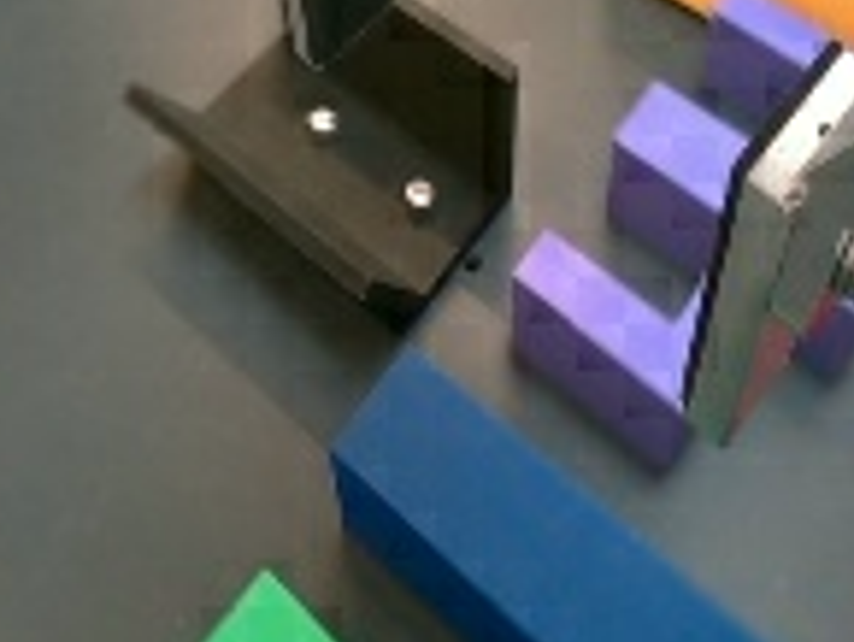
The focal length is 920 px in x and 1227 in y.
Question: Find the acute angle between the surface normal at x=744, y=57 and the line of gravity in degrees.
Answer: 90°.

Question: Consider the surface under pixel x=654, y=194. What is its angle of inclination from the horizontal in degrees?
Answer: 89°.

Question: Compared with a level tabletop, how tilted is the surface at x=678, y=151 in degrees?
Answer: 1°.

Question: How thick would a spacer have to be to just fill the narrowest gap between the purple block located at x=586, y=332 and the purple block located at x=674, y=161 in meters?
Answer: 0.039 m.

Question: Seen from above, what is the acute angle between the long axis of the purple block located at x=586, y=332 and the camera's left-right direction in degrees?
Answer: 34°.

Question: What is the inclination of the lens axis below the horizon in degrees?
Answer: 51°.

